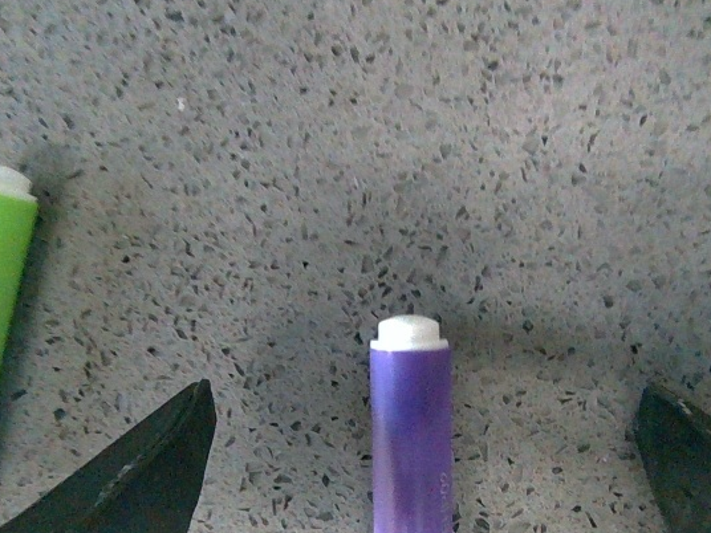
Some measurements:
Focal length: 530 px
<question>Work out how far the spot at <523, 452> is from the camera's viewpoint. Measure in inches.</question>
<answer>4.1 inches.</answer>
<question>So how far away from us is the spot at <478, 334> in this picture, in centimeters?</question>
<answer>10.8 centimeters.</answer>
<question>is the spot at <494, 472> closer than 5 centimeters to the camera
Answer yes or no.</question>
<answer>No.</answer>
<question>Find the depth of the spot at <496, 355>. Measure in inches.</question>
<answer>4.2 inches.</answer>
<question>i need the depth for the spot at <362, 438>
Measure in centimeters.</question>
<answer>10.9 centimeters.</answer>
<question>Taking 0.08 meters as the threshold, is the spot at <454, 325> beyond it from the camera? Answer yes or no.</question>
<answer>Yes.</answer>
